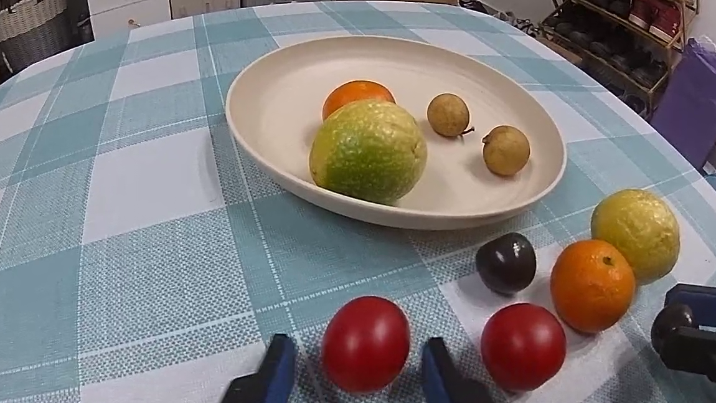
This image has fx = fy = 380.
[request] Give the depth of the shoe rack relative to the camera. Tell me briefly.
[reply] I'd say 1209 mm.
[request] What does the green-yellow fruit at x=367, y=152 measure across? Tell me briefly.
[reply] roughly 55 mm
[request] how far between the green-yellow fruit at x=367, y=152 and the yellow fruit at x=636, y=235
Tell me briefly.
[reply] Estimated: 149 mm.
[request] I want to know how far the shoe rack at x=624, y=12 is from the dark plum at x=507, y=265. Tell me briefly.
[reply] 1915 mm or so.
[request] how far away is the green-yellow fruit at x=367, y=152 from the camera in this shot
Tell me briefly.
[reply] Roughly 172 mm from the viewpoint.
